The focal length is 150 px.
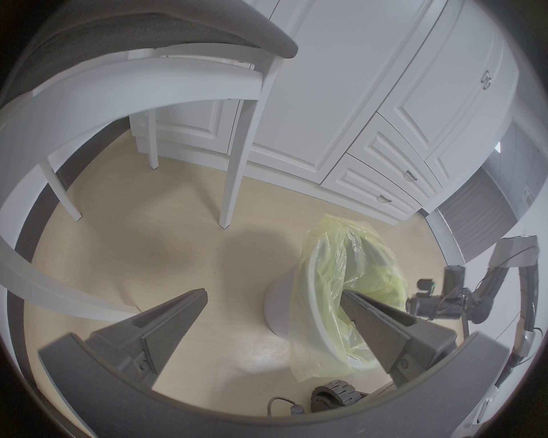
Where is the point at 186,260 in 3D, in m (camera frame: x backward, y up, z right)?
(-0.333, -0.102, -0.220)

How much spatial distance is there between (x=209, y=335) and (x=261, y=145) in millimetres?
568

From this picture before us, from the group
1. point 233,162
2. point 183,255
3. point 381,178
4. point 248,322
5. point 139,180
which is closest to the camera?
point 233,162

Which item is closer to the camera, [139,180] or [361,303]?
[361,303]

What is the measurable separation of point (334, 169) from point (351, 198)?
22.5 cm

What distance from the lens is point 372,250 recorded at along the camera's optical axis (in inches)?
9.15

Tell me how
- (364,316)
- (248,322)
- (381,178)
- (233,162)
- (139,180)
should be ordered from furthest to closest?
(381,178) → (139,180) → (248,322) → (233,162) → (364,316)

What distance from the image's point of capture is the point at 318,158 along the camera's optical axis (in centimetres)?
52.1

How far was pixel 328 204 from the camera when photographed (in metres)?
0.719

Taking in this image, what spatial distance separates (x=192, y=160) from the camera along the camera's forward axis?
0.516 metres

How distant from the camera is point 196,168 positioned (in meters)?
0.521

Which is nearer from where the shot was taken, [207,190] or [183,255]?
[183,255]

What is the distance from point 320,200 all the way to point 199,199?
0.541 meters

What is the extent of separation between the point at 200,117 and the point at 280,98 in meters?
0.253

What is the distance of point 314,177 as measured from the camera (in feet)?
1.944

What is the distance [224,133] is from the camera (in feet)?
1.417

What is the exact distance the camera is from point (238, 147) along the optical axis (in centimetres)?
23.6

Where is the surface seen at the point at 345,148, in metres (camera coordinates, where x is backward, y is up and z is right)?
(-0.477, 0.260, 0.263)

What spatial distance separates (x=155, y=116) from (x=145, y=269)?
437mm

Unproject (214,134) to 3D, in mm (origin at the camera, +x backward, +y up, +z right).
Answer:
(-434, 286, -199)

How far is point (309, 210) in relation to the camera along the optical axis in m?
0.630

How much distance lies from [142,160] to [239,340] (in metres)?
0.693

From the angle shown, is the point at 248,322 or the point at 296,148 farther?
the point at 296,148
